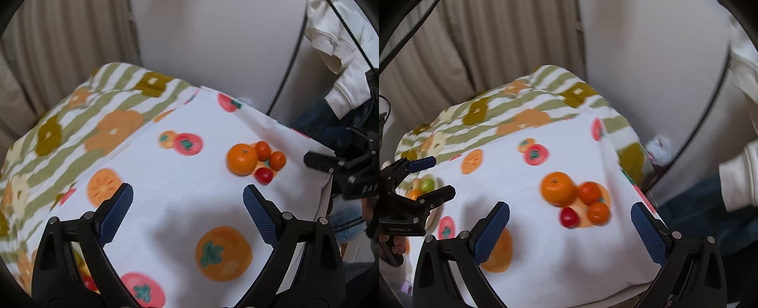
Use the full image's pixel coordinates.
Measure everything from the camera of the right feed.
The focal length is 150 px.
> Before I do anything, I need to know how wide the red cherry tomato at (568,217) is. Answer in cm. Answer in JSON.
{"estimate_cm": 3.1}
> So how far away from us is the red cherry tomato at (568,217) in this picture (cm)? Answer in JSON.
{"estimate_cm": 21.3}
